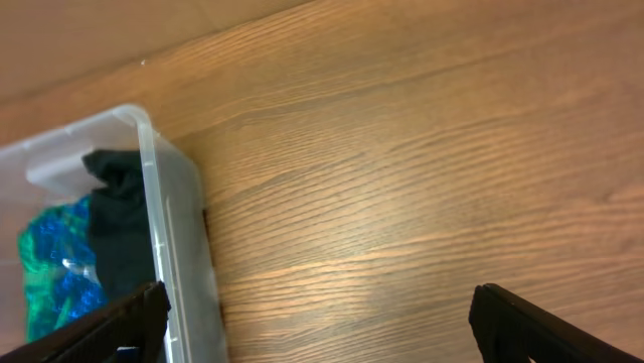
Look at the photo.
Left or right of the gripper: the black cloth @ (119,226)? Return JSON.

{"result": "left"}

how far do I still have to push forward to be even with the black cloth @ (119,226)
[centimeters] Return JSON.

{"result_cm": 23.4}

